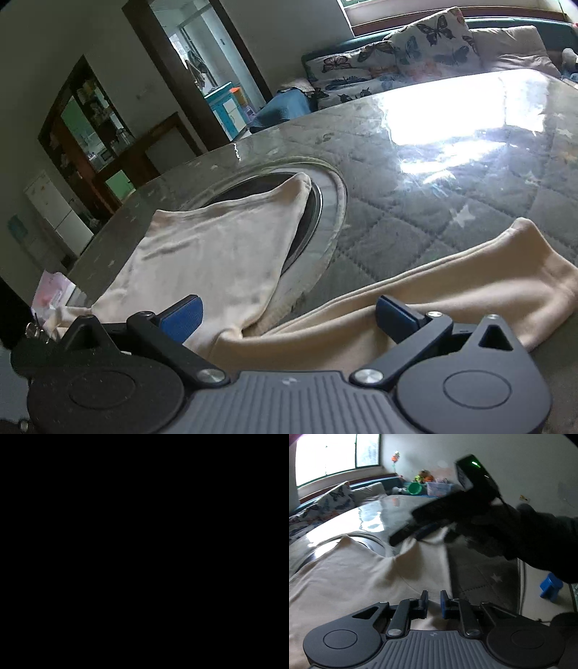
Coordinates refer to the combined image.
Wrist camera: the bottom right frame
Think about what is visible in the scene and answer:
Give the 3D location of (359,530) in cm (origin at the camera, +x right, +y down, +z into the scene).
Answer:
(-21.2, -8.6, 33.3)

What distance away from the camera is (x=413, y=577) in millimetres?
202

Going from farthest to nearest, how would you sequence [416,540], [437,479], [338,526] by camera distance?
[437,479] → [338,526] → [416,540]

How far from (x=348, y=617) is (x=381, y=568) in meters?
0.157

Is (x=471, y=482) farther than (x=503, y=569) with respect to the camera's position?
No

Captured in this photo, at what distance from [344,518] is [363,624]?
521 millimetres

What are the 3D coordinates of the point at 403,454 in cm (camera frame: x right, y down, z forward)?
(-61.4, -209.4, 197.2)

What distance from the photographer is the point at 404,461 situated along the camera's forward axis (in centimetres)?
205.7

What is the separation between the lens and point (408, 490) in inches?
78.69

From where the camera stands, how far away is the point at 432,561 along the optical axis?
0.783ft

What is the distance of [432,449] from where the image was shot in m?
1.691

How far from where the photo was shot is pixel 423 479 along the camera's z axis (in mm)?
2030

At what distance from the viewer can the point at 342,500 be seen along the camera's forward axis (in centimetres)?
132.4

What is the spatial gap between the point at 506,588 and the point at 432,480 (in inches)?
91.32

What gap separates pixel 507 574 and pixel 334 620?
0.289m

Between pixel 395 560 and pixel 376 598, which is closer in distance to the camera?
pixel 376 598

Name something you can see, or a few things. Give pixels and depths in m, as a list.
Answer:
- cream sweatshirt (361,571): 0.209 m

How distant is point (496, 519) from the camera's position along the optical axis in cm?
16.6
